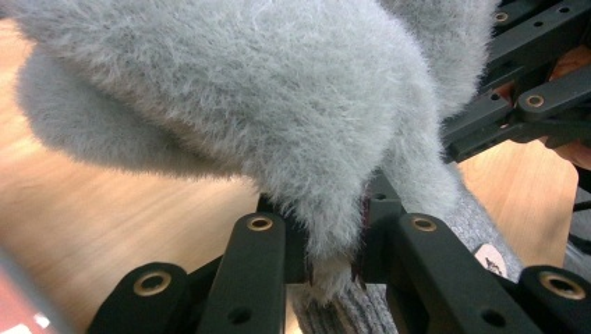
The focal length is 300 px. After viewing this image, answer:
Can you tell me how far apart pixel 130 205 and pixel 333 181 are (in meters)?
0.220

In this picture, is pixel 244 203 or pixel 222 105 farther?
pixel 244 203

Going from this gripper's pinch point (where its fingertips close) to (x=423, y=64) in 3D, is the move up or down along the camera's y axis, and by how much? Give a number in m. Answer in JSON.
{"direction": "up", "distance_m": 0.042}

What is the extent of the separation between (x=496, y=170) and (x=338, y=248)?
14.64 inches

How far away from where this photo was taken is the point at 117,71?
81 mm

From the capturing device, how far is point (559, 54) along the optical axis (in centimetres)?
13.1

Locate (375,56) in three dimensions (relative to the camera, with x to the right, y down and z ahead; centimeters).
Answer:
(2.4, -3.4, 9.2)

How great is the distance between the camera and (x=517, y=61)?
0.422ft

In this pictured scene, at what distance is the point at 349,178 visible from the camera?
3.17 inches

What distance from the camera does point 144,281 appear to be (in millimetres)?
57

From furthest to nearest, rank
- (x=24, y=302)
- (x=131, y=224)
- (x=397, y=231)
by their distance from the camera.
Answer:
(x=131, y=224) > (x=24, y=302) > (x=397, y=231)

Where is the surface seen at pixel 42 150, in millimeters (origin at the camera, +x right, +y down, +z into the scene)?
(-210, -14, 249)

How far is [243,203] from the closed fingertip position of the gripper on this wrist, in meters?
0.167

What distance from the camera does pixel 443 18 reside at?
0.112 meters

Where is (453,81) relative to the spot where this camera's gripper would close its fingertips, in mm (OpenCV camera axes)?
(51, -40, 2)

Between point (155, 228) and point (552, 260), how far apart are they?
0.395 metres

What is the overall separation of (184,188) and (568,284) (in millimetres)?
253

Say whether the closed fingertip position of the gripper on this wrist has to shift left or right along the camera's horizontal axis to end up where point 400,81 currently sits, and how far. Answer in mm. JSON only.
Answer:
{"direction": "right", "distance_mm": 25}

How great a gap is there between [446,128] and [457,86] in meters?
0.017

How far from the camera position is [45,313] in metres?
0.190

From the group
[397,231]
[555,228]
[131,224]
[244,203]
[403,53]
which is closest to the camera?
[397,231]

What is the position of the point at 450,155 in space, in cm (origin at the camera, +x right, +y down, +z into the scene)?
(6.1, -0.5, 11.9)

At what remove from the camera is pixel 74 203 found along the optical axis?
0.767 feet

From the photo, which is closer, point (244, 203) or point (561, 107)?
point (561, 107)

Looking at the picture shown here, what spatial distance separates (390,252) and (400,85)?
0.054 m

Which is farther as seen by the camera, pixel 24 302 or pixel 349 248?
pixel 24 302

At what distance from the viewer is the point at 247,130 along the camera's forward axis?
0.277ft
